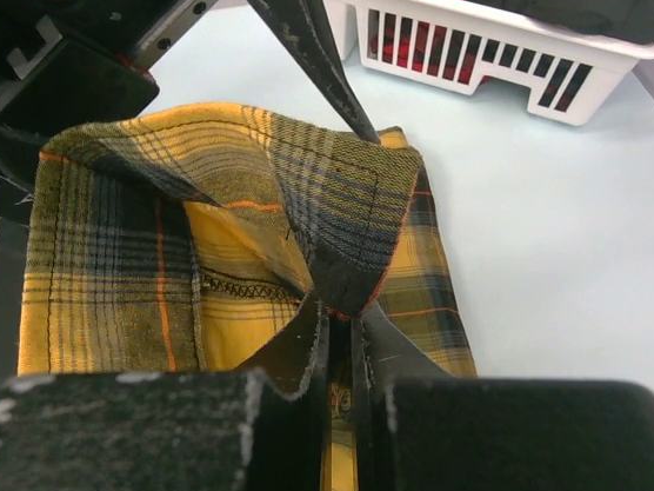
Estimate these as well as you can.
the surface at 246,305 or the surface at 652,180 nearer to camera the surface at 246,305
Please determine how far apart the cloth seen at 319,200 and the surface at 208,144 are. approximately 42 millimeters
At what distance from the camera does the surface at 128,296 appear? approximately 147 millimeters
